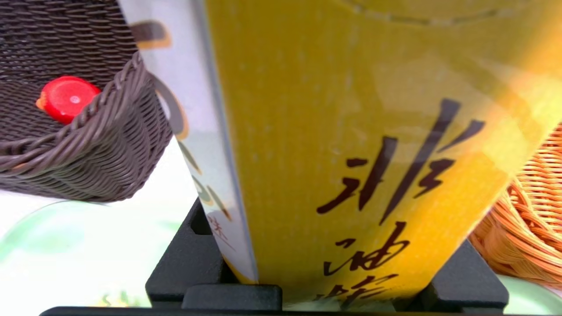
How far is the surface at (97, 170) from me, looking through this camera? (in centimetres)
18.7cm
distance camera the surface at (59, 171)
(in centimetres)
15.9cm
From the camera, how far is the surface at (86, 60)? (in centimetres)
29.9cm
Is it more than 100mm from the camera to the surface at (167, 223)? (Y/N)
Y
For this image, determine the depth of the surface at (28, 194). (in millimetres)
242mm
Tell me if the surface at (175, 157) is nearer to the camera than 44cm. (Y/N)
Y
